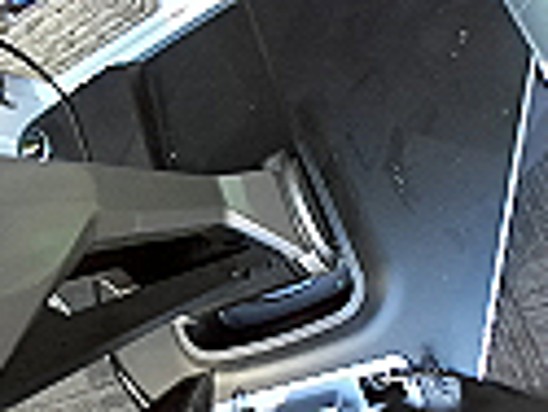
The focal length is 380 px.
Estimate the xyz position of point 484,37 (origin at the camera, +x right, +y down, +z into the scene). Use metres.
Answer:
(0.201, -0.161, 0.365)

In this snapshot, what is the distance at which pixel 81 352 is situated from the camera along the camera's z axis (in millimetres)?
127

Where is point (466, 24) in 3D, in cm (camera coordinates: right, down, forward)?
(18.8, -17.7, 37.1)

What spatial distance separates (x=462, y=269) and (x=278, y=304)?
202mm

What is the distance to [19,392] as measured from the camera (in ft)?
0.347

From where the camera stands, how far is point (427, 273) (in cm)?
36.6

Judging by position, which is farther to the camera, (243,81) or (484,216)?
(243,81)

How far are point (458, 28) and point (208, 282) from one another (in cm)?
34.5

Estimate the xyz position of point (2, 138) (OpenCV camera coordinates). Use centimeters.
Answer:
(-49.1, -12.3, 68.9)

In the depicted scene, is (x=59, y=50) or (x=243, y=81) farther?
(x=59, y=50)

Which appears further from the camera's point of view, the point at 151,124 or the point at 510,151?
the point at 151,124

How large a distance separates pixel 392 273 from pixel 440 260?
4.6 cm

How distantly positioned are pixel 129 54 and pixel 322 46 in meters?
0.482

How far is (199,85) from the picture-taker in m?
0.523

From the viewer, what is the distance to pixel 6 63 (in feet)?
2.254

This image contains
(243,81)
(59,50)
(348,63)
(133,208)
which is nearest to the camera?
(133,208)

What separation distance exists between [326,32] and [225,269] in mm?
309

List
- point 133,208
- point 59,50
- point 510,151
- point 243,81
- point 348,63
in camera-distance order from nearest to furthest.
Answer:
point 133,208 → point 510,151 → point 348,63 → point 243,81 → point 59,50

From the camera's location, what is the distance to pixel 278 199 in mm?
310

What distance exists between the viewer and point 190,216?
21.7 centimetres

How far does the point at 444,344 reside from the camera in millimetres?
355

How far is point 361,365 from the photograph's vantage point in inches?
14.88

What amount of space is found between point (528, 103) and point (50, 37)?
2.388ft
